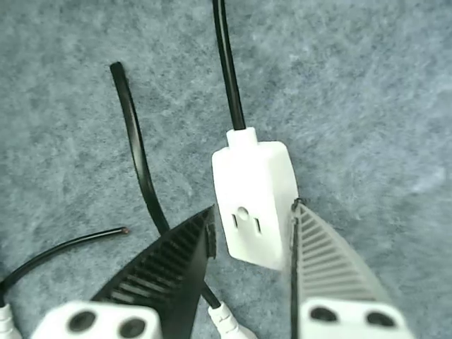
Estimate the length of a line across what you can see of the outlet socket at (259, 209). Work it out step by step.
True span ≈ 5.3 cm
Edge pixels: (245, 129), (270, 269)
Span in the image = √((270 - 245)² + (269 - 129)²) = 142 px
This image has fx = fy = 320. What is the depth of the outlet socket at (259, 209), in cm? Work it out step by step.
Distance from the camera = focal length × true span / span in the image = 320 × 5.3 / 142 = 11.9 cm
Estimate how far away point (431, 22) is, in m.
0.120
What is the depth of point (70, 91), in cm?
14.0
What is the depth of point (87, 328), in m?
0.071
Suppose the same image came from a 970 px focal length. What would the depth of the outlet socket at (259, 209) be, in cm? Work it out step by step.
Distance from the camera = focal length × true span / span in the image = 970 × 5.3 / 142 = 36.2 cm
